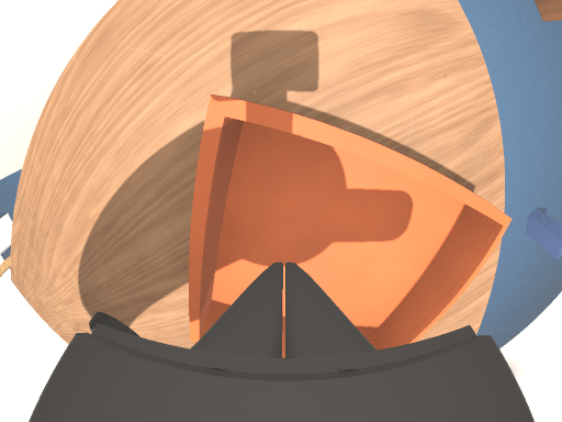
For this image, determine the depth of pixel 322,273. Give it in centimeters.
From the lens, pixel 322,273 is about 13.8 cm away.
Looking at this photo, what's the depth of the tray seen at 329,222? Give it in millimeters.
The distance from the camera to the tray seen at 329,222 is 121 mm.
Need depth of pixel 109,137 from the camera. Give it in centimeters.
From the viewpoint of this photo, pixel 109,137 is 10.2 cm away.
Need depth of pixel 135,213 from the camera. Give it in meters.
Pixel 135,213 sits 0.126 m from the camera.
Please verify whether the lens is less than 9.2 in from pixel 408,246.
yes
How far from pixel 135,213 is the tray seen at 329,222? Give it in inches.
A string stretched from the tray seen at 329,222 to pixel 135,213 would measure 4.9 in.
